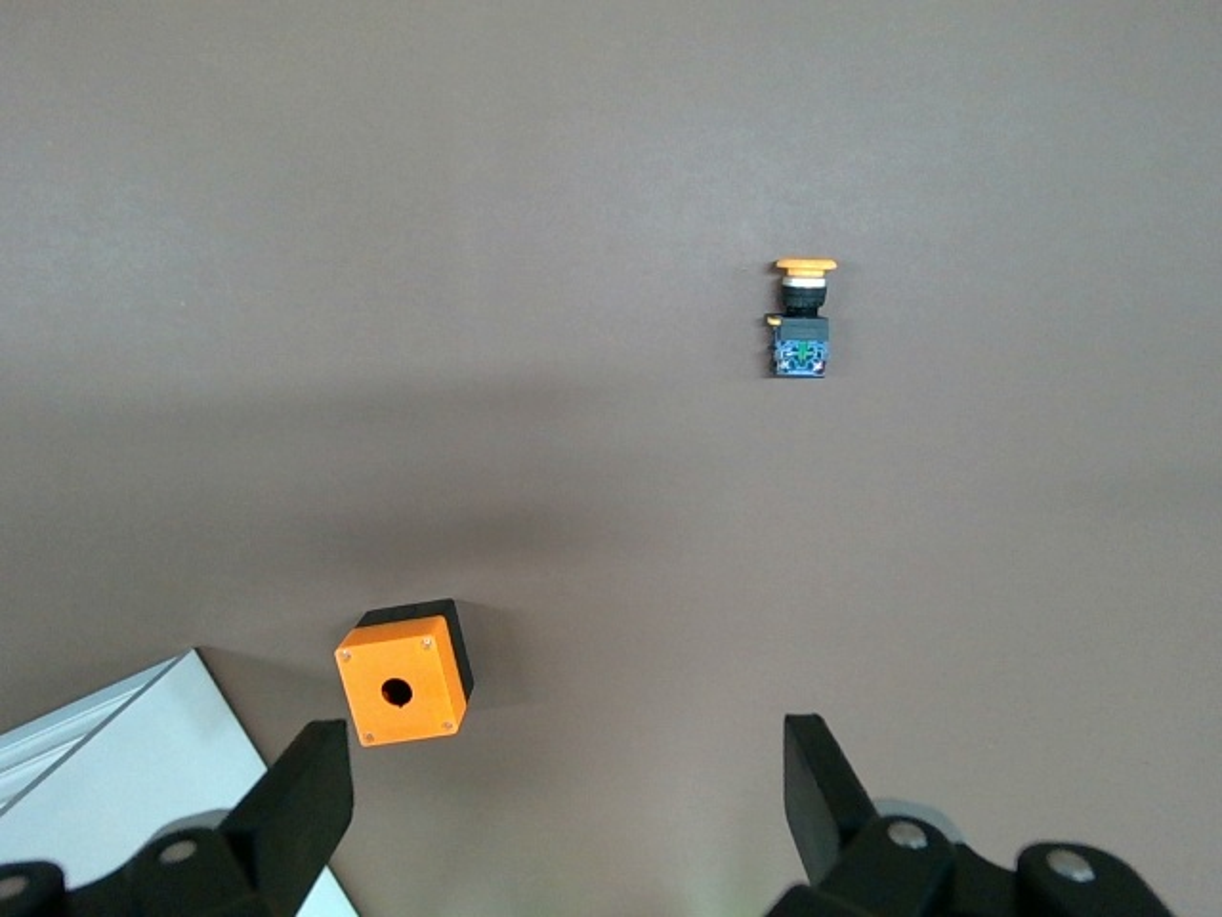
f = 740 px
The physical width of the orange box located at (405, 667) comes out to 9.0cm.
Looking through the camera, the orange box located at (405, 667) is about 51.2cm away.
